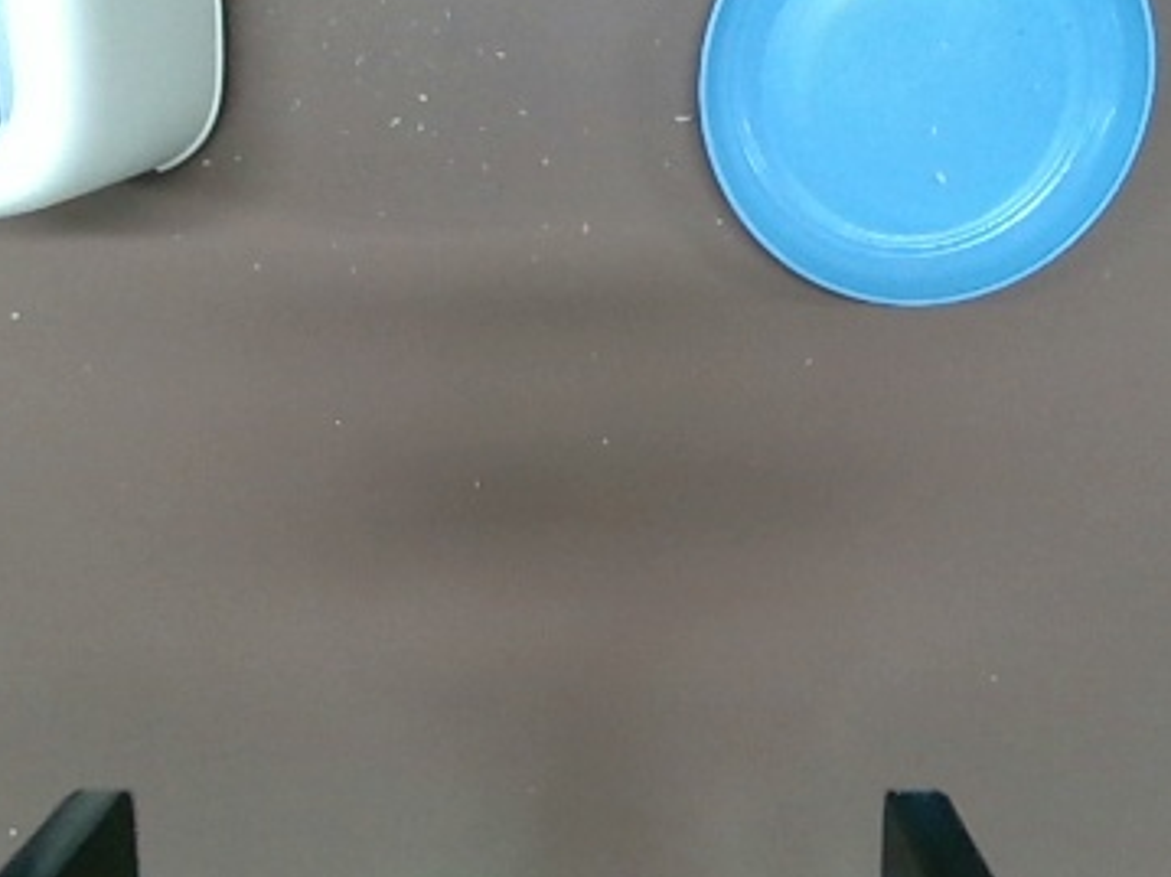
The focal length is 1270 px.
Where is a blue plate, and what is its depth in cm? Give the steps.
Location: (927, 63)
Opposite edges: (702, 76), (1153, 76)
Size in pixels = 1153 - 702 = 451 px
Actual size: about 19.6 cm
Distance = focal length * actual size / size in pixels = 1270 * 19.6 / 451 = 55.2 cm
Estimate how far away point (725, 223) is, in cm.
59.5
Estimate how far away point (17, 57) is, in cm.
42.0
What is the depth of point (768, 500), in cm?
63.3
